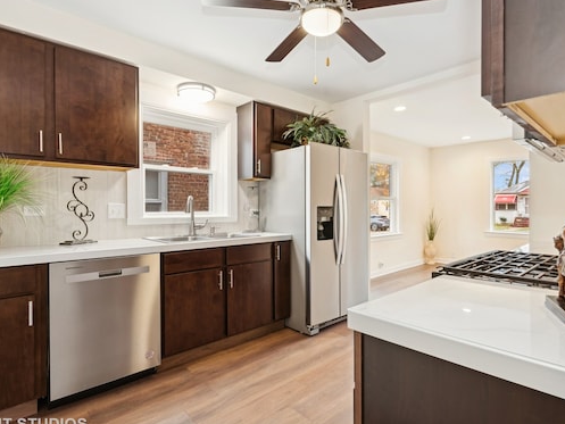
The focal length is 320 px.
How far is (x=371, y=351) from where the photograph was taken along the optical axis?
913mm

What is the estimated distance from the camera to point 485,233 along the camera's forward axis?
6121 millimetres

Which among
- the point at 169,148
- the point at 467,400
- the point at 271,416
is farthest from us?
the point at 169,148

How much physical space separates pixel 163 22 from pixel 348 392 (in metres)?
2.91

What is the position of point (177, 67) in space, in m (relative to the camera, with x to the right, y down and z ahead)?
(-0.91, -1.26, 2.78)

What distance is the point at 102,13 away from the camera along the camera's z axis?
2.25m

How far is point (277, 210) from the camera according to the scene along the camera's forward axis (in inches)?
133

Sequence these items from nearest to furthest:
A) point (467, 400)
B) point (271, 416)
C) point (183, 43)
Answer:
point (467, 400) < point (271, 416) < point (183, 43)

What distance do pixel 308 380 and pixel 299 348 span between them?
518mm

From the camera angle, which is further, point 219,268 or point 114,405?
point 219,268

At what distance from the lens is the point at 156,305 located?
2307mm

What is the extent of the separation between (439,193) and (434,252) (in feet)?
4.15

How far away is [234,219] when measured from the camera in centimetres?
348

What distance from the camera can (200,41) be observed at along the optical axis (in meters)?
2.61

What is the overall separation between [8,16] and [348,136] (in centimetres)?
316

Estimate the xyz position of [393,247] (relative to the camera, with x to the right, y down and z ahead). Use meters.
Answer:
(2.09, 0.66, 5.96)

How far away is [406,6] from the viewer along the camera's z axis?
6.96ft

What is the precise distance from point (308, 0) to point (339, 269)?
7.88 ft

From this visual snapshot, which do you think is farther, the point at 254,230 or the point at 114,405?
the point at 254,230

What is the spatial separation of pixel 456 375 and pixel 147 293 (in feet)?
6.67

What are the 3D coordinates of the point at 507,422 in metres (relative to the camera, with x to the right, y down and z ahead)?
(0.48, 0.45, 0.68)

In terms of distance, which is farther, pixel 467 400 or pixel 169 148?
pixel 169 148

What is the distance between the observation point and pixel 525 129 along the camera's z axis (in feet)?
2.55
